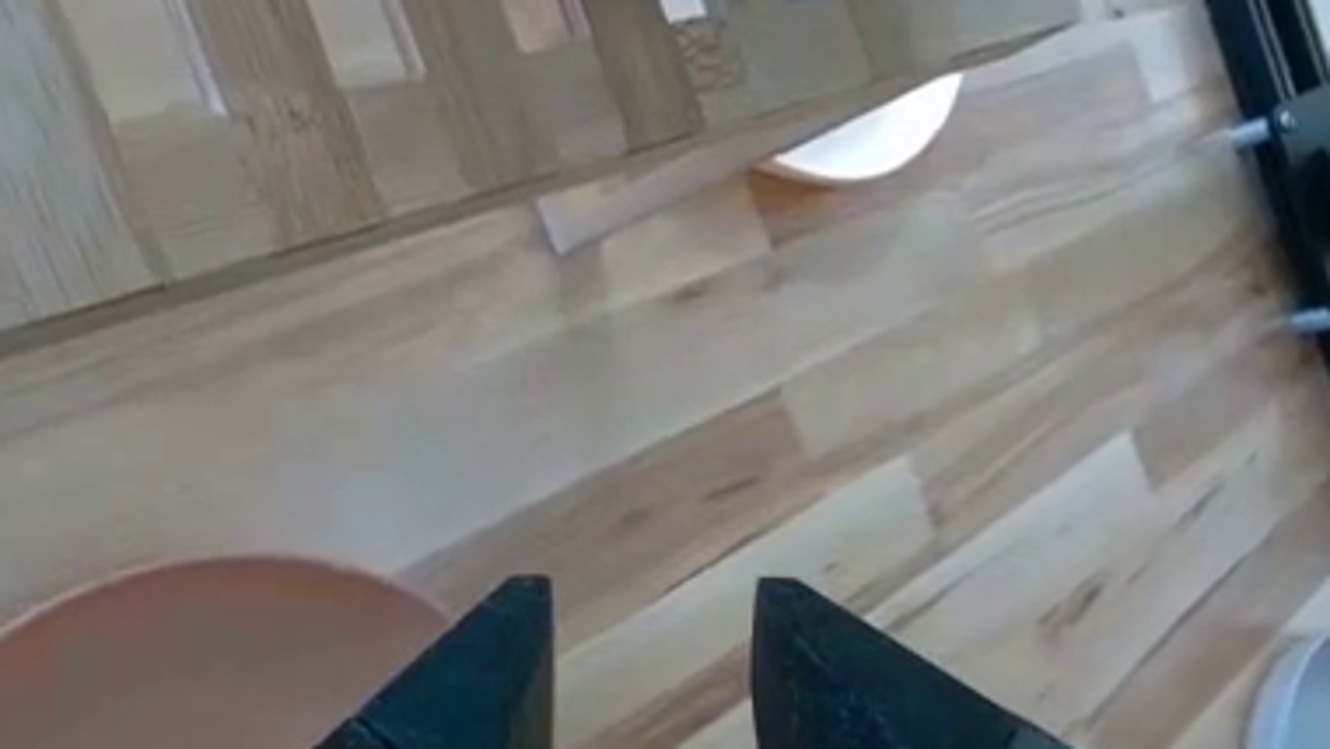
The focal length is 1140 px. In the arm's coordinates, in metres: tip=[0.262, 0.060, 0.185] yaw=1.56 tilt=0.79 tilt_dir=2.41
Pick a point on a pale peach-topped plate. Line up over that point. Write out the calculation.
Pale peach-topped plate: at (148, 698)
Spot straight below the gripper: (159, 660)
Gap right in the image ≈ -0.001 m
Gap up in the image ≈ -0.009 m
Image right, in the arm's axes = (cos(yaw), sin(yaw)) = (cos(1.56), sin(1.56)) = (0.011, 1.000)
Image up, in the arm's axes = (-sin(yaw), cos(yaw)) = (-1.000, 0.011)
Move = gap right · image right + gap up · image up = -0.001 · (0.011, 1.000) + (-0.009) · (-1.000, 0.011) = (0.009, -0.001) m
New position = tip + move = (0.262, 0.060) + (0.009, -0.001) = (0.271, 0.059) m
Distance to move = √(0.009² + (-0.001)²) = 0.009 m
Lined up before the move (within 0.02 m)? 0.009 < 0.02, so yes
